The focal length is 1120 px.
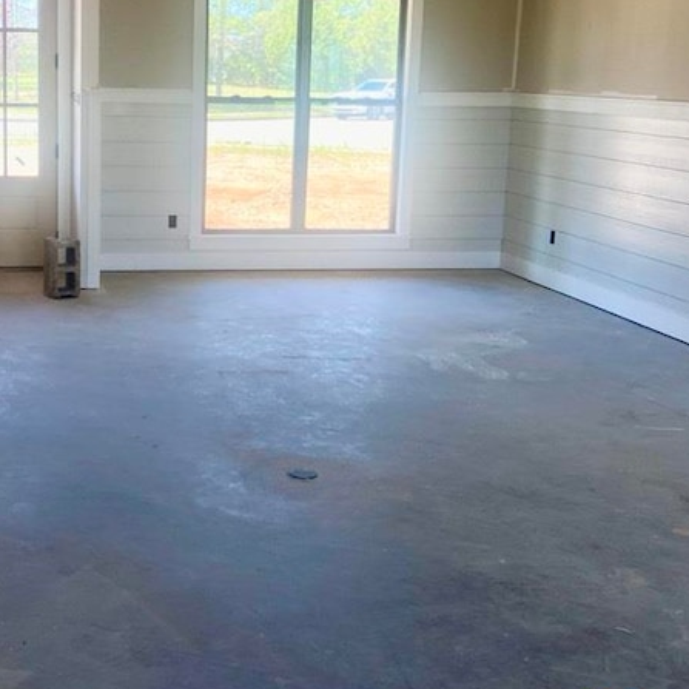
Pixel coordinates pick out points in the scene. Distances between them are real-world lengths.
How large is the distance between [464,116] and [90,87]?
2875mm

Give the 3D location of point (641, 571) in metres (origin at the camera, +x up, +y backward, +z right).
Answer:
(-0.70, -3.49, 0.91)

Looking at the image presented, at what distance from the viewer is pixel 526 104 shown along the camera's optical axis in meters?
8.28

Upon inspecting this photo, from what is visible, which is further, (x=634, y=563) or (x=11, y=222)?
(x=11, y=222)

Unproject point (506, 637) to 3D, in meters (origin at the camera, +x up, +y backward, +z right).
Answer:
(-0.78, -3.04, 0.43)

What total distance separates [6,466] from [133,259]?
4151 millimetres

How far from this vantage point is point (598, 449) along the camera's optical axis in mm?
4608

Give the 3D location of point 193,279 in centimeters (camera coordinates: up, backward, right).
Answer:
(46, -791, -107)

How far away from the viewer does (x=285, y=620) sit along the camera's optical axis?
3080 mm

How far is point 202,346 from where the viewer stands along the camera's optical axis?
6027 mm

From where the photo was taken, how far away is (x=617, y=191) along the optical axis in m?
7.12

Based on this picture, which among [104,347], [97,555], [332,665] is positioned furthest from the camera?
[104,347]

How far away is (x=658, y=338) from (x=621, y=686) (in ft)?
13.3

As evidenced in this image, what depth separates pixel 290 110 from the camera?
325 inches

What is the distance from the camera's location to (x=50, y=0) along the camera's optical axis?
770 cm

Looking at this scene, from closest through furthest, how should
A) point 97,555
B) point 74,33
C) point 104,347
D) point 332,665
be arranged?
point 332,665, point 97,555, point 104,347, point 74,33

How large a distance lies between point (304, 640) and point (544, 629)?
0.66 m

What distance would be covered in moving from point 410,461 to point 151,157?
4407mm

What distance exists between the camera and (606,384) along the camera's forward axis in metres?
5.58

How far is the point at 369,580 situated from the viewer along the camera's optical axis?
3.35 m

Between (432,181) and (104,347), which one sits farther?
(432,181)

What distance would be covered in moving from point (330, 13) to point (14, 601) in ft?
19.6

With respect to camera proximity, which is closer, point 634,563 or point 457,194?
point 634,563
